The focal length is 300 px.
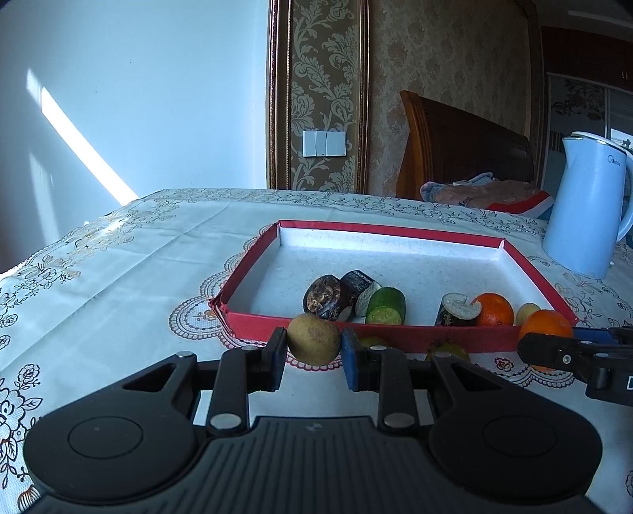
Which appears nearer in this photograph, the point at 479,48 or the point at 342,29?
the point at 342,29

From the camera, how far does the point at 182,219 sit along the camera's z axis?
492 mm

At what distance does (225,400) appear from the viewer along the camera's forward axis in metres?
0.068

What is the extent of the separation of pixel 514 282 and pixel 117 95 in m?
1.020

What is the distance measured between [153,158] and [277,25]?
56.9cm

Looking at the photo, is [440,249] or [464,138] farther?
[464,138]

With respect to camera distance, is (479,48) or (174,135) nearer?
(174,135)

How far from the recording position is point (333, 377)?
7.76 inches

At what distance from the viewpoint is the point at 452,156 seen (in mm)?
1263

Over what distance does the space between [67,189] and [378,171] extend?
3.871ft

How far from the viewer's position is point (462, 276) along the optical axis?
12.64 inches

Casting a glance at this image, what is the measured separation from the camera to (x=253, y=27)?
0.704m

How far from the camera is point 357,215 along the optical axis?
0.512 m

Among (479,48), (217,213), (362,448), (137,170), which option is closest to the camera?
(362,448)

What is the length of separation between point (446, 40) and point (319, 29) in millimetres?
891

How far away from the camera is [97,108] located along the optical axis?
604mm

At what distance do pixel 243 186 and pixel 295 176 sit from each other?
0.176 metres

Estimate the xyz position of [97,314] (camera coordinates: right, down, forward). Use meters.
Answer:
(-0.216, 0.052, 0.238)

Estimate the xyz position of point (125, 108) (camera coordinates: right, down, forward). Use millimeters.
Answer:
(-549, -454, 651)

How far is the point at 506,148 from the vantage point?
1652 mm

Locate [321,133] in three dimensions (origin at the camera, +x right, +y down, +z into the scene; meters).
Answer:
(0.030, -0.441, 0.944)

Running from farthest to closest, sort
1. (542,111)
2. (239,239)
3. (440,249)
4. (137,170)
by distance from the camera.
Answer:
(542,111) → (137,170) → (239,239) → (440,249)

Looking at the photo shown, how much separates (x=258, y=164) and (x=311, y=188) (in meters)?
0.210
